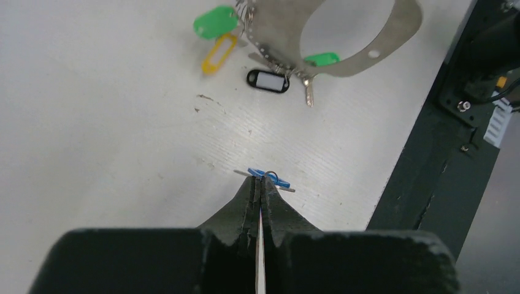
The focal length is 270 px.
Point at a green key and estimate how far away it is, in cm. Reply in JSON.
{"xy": [217, 21], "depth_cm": 28.6}
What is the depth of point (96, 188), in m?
0.257
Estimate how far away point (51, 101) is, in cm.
25.7
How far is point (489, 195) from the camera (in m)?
0.347
